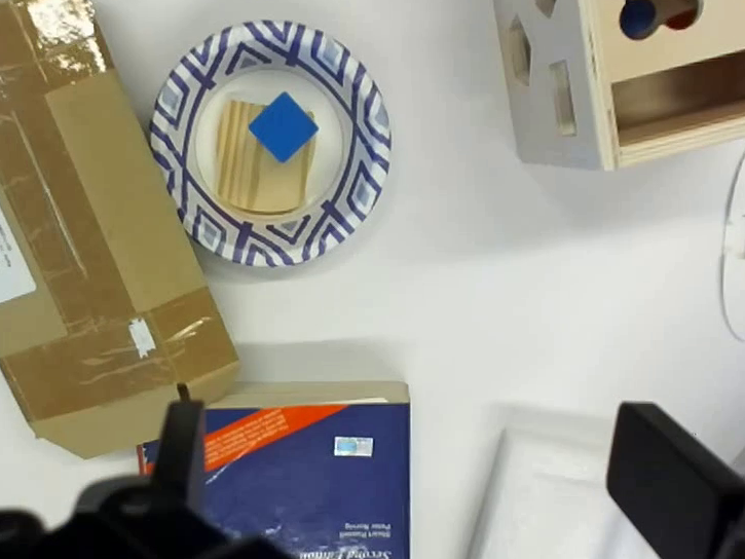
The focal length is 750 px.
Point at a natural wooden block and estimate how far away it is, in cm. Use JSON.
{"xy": [260, 184], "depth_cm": 50.5}
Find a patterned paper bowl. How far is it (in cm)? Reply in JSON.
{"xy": [264, 59], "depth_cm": 48.0}
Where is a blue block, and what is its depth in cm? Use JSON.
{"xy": [283, 127], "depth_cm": 49.1}
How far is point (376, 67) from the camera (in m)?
0.492
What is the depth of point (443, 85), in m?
0.493
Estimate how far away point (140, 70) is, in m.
0.498
